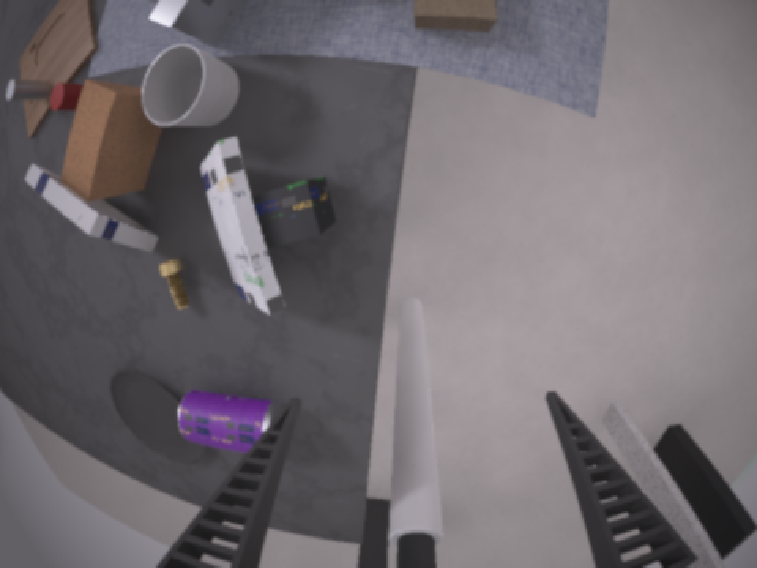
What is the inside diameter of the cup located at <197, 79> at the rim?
Approx. 2.6 inches
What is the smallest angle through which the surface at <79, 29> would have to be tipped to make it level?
Approx. 0°
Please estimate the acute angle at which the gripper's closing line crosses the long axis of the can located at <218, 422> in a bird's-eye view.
Approx. 3°
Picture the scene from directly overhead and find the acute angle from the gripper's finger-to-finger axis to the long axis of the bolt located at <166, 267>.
Approx. 84°
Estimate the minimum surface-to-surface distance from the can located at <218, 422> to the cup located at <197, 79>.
Approx. 11.2 inches
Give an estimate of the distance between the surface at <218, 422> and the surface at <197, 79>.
Approx. 13.7 inches
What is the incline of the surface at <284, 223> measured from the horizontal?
Approx. 0°
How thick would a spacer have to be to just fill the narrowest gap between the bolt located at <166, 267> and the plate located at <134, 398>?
Approx. 5.4 inches
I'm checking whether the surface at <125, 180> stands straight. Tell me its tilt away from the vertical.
Approx. 0°
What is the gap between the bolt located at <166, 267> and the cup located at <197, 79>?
Approx. 5.3 inches
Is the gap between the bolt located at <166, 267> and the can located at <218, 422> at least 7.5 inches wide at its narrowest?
Nope
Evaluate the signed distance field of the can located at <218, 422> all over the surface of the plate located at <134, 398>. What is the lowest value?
Approx. 0.8 inches
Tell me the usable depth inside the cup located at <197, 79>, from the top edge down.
Approx. 2.3 inches
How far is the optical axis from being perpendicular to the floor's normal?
Approx. 69°
